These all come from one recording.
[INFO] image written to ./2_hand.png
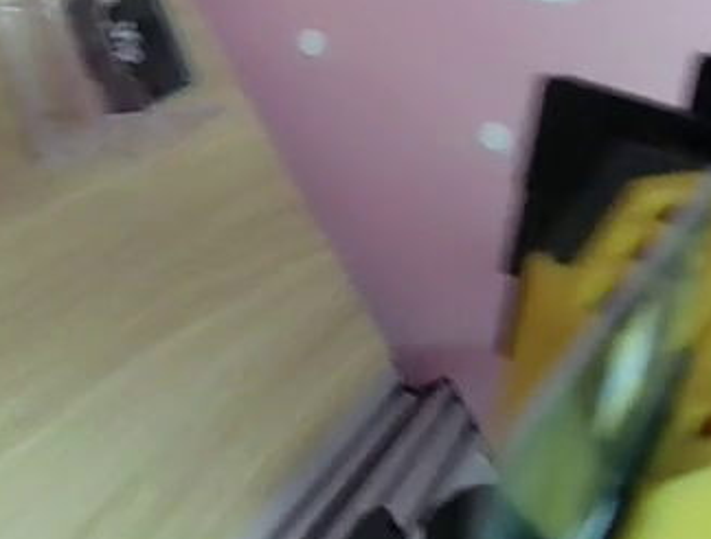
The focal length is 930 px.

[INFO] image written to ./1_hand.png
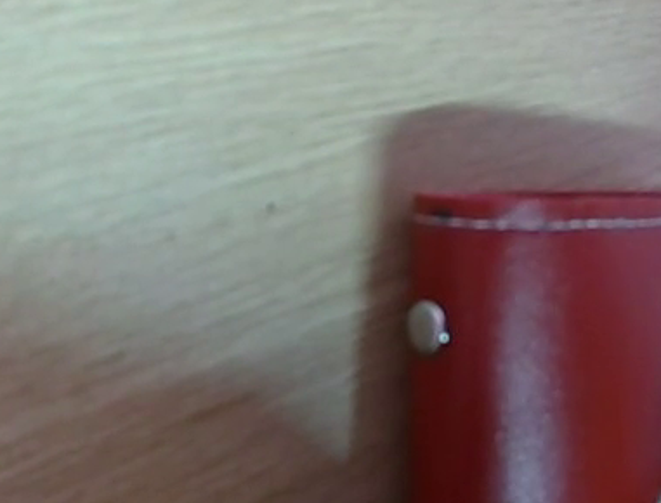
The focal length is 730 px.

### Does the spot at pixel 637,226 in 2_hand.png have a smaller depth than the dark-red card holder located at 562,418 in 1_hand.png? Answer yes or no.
no

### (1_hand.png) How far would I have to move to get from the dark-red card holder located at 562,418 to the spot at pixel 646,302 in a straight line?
0.8 inches

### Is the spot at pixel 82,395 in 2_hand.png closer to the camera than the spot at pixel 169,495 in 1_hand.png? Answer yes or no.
no

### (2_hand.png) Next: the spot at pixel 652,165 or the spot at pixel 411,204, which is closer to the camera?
the spot at pixel 652,165

